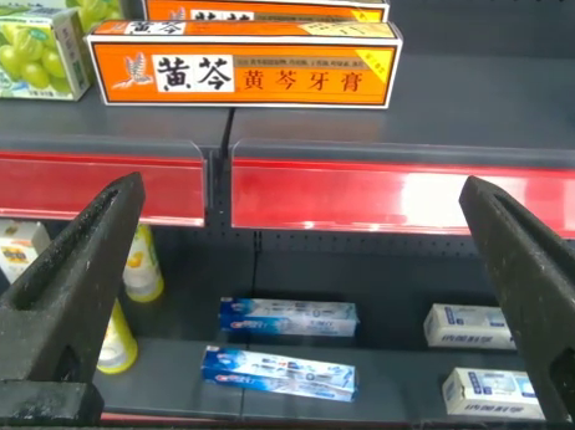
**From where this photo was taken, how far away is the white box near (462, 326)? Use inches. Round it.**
I'd say 23 in.

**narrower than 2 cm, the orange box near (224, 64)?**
no

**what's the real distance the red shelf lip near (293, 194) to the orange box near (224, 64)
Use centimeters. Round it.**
The distance is about 9 cm.

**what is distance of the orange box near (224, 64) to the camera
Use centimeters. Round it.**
I'd say 25 cm.

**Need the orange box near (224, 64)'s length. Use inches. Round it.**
That's around 7 in.

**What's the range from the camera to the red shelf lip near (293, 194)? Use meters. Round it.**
The red shelf lip near (293, 194) sits about 0.24 m away.

